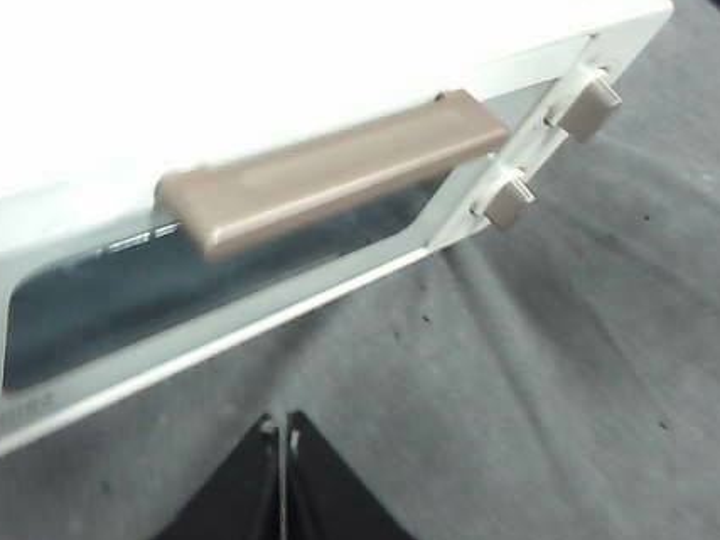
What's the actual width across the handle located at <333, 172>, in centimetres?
2.6
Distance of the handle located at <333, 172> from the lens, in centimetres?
24.2
